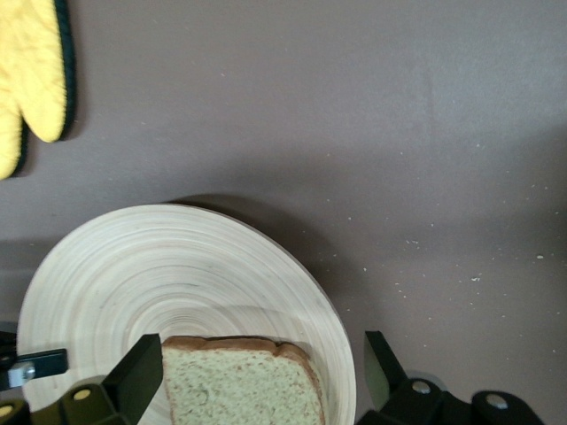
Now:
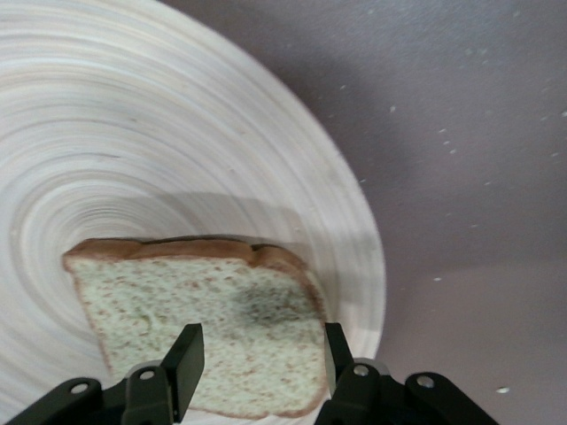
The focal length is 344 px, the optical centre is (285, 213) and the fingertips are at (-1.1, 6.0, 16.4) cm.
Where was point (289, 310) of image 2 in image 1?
[297, 386]
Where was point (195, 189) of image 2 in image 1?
[239, 304]
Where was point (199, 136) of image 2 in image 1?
[246, 277]
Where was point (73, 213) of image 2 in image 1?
[165, 318]
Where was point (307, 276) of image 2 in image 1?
[309, 364]
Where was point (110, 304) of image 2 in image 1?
[183, 381]
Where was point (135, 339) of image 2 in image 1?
[196, 408]
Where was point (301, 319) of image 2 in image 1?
[305, 393]
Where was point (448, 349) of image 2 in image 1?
out of view
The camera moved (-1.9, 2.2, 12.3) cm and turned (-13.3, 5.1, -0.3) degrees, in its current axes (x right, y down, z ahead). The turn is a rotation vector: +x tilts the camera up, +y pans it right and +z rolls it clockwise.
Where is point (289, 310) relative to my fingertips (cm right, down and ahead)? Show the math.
In image 1: (297, 386)
Lens distortion: small
Corrected for the turn = (297, 386) rotated by (13.3, -5.1, 0.3) degrees = (266, 295)
Disparity in x = 266 − 289 = -23 px
Pixels from centre = 266 − 285 = -19 px
Depth = (focal length × move right − pixels from centre × move ahead) ÷ disparity = (344 × (-1.9) − (-19) × 12.3) ÷ (-23) = (-653.6 − (-233.7)) ÷ (-23) = -419.9 ÷ (-23) = 18.3 cm
Right of the camera = (x − centre x) × depth ÷ focal length = (289 − 285) × 18.3 ÷ 344 = 0.2 cm
Down from the camera = (y − centre y) × depth ÷ focal length = (310 − 213) × 18.3 ÷ 344 = 5.2 cm
Offset = (right, down, depth) − fingertips = (0.2, 5.2, 18.3) − (-1.1, 6.0, 16.4) = (1.3, -0.8, 1.9) cm
Between the fingers? no
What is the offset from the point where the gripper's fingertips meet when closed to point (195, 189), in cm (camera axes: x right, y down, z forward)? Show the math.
In image 1: (239, 304)
Lens distortion: small
Corrected for the turn = (239, 304) rotated by (13.3, -5.1, 0.3) degrees = (209, 223)
Disparity in y = 223 − 189 = 34 px
Pixels from centre = 223 − 213 = 10 px
Depth = (focal length × move down − pixels from centre × move ahead) ÷ disparity = (344 × 2.2 − 10 × 12.3) ÷ 34 = (756.8 − 123) ÷ 34 = 633.8 ÷ 34 = 18.6 cm
Right of the camera = (x − centre x) × depth ÷ focal length = (195 − 285) × 18.6 ÷ 344 = -4.9 cm
Down from the camera = (y − centre y) × depth ÷ focal length = (189 − 213) × 18.6 ÷ 344 = -1.3 cm
Offset = (right, down, depth) − fingertips = (-4.9, -1.3, 18.6) − (-1.1, 6.0, 16.4) = (-3.8, -7.3, 2.2) cm
Between the fingers? no
